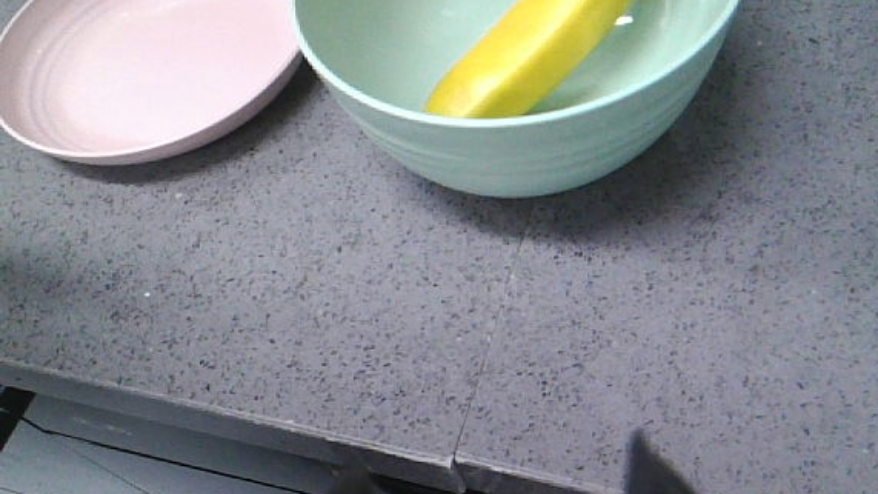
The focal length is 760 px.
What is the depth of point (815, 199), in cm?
35.8
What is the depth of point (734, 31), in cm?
42.1
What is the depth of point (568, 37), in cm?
35.7
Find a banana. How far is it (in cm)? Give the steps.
Pixel: (565, 14)
Edge pixels: (512, 8), (574, 66)
Apparent size = sqrt((574 - 512)**2 + (66 - 8)**2) = 85 px
Actual size ~ 4.0 cm
Distance = focal length * actual size / apparent size = 760 * 4.0 / 85 = 35.8 cm
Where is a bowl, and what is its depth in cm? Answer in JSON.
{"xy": [385, 26], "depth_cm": 38.7}
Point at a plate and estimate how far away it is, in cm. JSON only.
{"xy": [134, 62], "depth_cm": 46.8}
